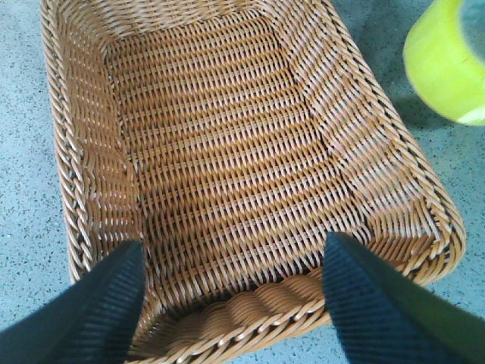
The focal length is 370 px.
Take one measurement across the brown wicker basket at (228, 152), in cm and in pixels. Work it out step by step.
Actual span ≈ 24.6 cm
Opposite edges: (61, 190), (420, 148)
Span in pixels = sqrt((420 - 61)^2 + (190 - 148)^2) = 361 px
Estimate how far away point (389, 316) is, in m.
0.077
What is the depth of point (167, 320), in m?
0.258
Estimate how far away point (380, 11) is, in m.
0.415
